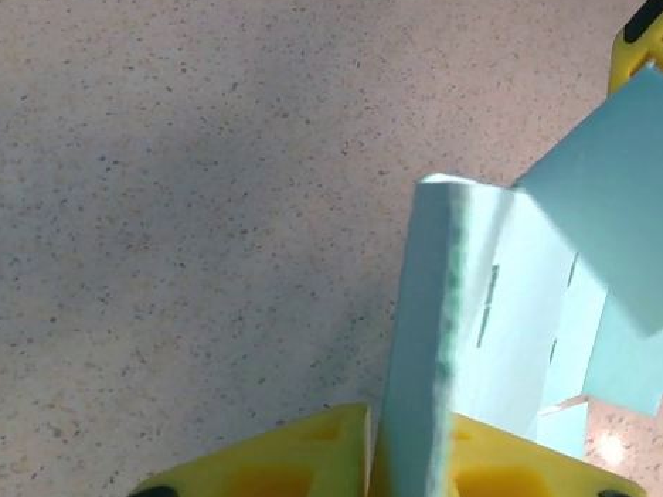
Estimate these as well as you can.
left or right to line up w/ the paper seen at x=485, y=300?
right

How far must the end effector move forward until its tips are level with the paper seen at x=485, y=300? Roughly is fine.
around 4 cm

